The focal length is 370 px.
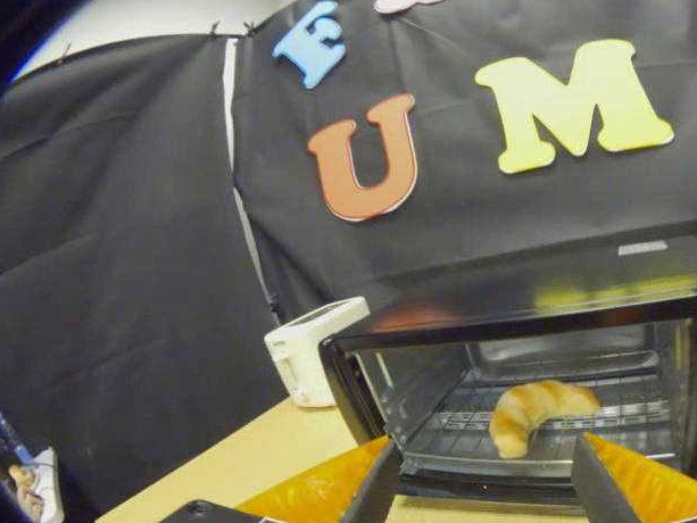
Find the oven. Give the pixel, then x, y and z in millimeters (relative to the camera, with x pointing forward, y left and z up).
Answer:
(571, 363), at (371, -268, -142)

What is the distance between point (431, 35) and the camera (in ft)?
2.510

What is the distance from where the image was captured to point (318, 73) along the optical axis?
1012 millimetres

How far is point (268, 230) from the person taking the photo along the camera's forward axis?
3.665 feet

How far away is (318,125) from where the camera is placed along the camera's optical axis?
3.303ft

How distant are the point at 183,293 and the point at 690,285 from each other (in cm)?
107.3

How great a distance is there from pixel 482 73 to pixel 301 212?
0.631 metres

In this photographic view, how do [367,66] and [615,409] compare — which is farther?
[367,66]

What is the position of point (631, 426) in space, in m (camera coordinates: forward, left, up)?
(0.224, -0.244, -0.171)

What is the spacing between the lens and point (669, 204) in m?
0.470

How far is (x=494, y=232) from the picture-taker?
27.64 inches

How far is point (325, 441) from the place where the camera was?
0.499 metres

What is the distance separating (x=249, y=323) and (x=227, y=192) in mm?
465

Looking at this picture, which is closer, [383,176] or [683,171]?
[683,171]

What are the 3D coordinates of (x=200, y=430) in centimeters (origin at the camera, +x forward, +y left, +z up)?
(93.1, 49.1, -52.1)

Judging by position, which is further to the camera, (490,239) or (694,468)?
(490,239)

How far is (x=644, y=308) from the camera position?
151 millimetres

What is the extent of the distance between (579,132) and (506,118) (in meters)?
0.156

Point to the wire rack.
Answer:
[628,420]

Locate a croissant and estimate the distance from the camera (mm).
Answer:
(537, 411), 287 mm
